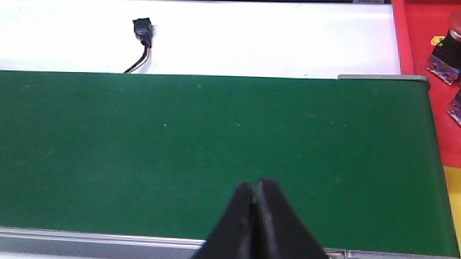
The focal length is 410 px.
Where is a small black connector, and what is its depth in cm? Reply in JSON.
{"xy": [144, 32], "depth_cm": 48.8}
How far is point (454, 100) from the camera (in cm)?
39.3
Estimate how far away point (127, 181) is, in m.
0.320
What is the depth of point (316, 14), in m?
0.505
